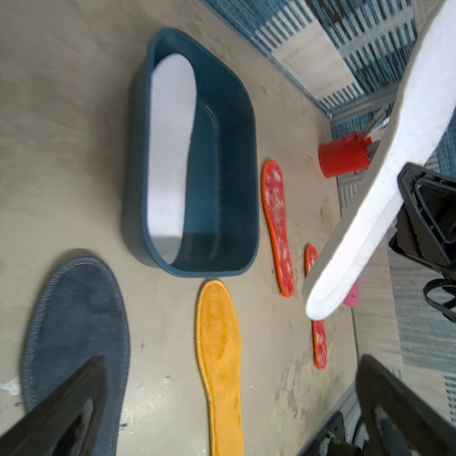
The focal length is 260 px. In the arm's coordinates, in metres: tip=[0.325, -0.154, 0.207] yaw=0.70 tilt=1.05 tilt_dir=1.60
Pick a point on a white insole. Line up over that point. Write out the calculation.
White insole: pixel (173, 95)
Going straight down, the gripper lands at: (72, 329)
Offset right in the image ≈ 0.055 m
Offset up in the image ≈ 0.230 m
Image right, in the arm's axes = (cos(yaw), sin(yaw)) = (cos(0.70), sin(0.70)) = (0.765, 0.644)
Image up, in the arm's axes = (-sin(yaw), cos(yaw)) = (-0.644, 0.765)
Move = offset right · image right + offset up · image up = 0.055 · (0.765, 0.644) + 0.230 · (-0.644, 0.765) = (-0.106, 0.211) m
Target = tip + move = (0.325, -0.154) + (-0.106, 0.211) = (0.219, 0.057) m
Length of the move = √((-0.106)² + 0.211²) = 0.236 m
Already lined up (within 0.02 m)? 0.236 ≥ 0.02, so no
